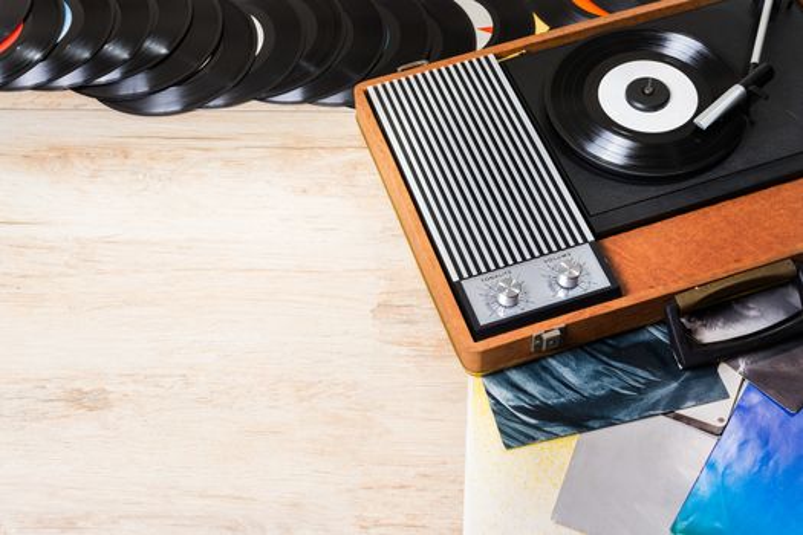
the metal speaker grille at (477, 168) - width - 12 centimetres
line length the metal speaker grille at (477, 168) to the white record label at (641, 118) - 15 centimetres
the black vinyl record at (637, 115) width estimate - 18 centimetres
estimated width of the white record label at (641, 118) - 9 centimetres
